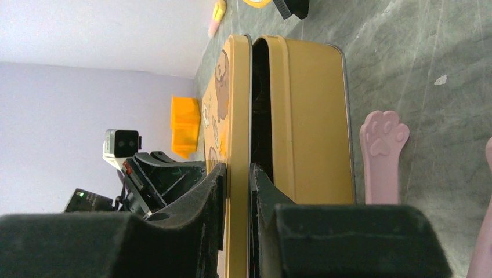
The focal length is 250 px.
[request] Lateral shift needed to align the end effector with the pink paw stick seen at x=384, y=133? No need to be exact. Spell it out.
[reply] seventy-four millimetres to the right
[request] In this picture, how far from the camera is the pink paw stick seen at x=384, y=133? No need to be exact. Spell it out.
[reply] one hundred twenty-seven millimetres
